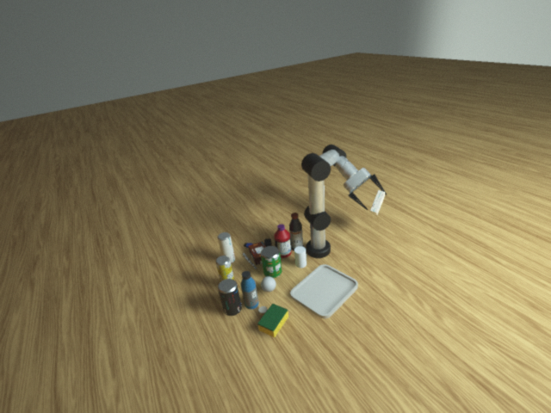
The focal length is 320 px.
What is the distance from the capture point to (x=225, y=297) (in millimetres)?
1074

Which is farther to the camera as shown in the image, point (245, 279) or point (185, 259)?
point (185, 259)

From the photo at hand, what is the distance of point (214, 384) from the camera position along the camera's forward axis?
3.035 ft

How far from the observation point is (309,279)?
1239 mm

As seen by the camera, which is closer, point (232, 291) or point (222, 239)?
point (232, 291)

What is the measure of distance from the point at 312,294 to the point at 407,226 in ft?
1.957

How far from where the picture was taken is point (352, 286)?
3.885 ft

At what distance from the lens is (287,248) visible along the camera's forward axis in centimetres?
134.3

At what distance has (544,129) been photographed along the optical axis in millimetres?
2256

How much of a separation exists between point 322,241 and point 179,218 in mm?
814

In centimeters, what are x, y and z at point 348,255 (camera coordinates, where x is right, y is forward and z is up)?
(30.4, 133.9, -20.3)

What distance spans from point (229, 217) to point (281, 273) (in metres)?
0.523

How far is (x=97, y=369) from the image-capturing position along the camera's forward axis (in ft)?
3.282

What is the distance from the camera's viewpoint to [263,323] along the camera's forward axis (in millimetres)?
1045

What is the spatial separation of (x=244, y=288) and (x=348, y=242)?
21.43 inches

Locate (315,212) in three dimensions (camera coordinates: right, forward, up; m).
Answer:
(0.155, 1.242, -0.025)

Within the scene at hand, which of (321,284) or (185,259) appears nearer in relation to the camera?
(321,284)

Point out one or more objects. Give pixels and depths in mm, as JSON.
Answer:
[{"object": "bottle", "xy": [295, 231], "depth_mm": 1333}, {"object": "can", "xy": [225, 245], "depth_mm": 1308}]
